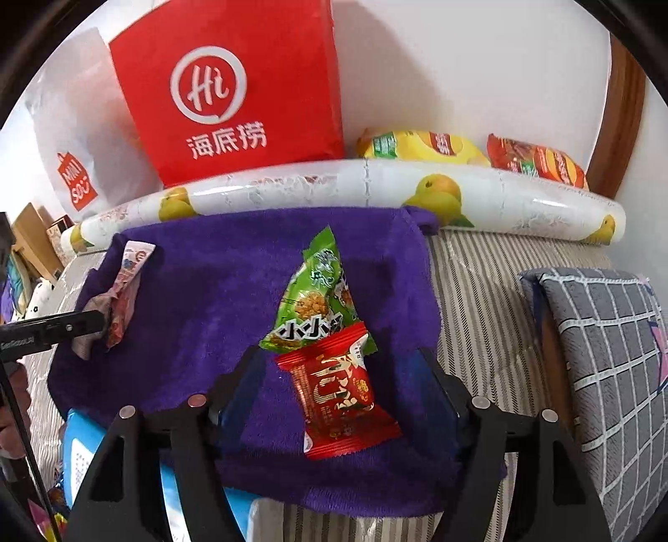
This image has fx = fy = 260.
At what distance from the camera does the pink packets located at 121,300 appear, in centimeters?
18.3 centimeters.
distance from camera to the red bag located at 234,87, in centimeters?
16.5 centimeters.
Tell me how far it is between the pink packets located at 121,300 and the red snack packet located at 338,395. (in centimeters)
22.3 centimeters.
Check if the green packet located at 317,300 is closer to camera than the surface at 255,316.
Yes.
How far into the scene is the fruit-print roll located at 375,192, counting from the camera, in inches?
7.8 inches.
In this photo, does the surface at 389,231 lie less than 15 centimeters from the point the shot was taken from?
No.
